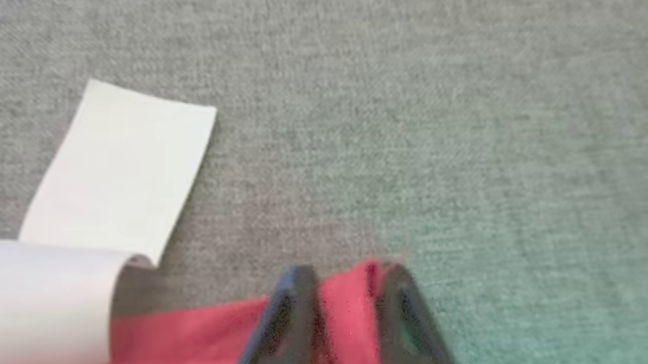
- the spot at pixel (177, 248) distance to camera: 10.1 cm
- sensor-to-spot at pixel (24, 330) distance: 8.3 cm
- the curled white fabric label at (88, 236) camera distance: 10.0 cm
